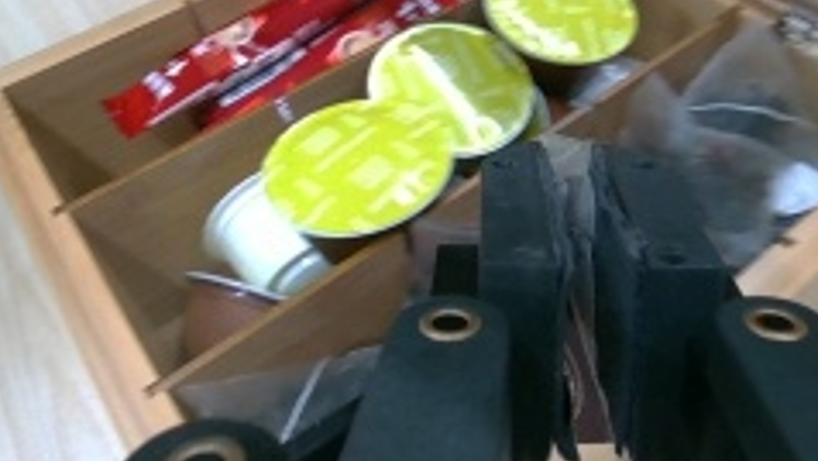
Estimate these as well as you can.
Edge to edge, the lid @ (359, 163) spans 4.9 centimetres.
By my estimate, the lid @ (359, 163) is 20.4 centimetres from the camera.
